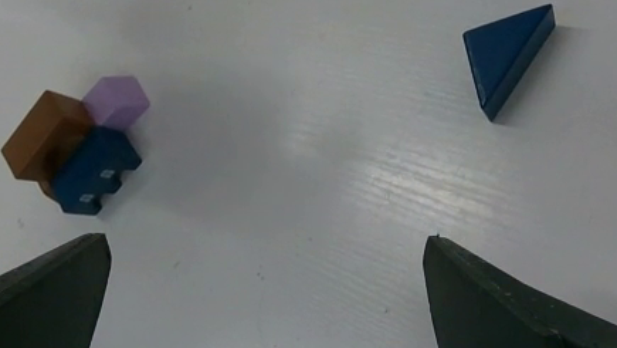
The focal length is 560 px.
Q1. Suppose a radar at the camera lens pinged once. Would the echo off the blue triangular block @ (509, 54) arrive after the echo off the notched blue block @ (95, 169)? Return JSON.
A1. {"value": "no"}

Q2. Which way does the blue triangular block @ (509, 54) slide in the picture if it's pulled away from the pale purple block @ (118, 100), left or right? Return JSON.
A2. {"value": "right"}

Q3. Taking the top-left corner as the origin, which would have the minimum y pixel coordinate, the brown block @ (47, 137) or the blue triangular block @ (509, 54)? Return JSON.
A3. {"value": "the blue triangular block"}

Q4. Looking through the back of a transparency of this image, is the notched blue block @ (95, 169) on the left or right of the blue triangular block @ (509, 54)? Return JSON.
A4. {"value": "right"}

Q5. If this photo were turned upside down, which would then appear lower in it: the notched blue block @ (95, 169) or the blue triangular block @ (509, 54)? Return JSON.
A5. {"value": "the blue triangular block"}

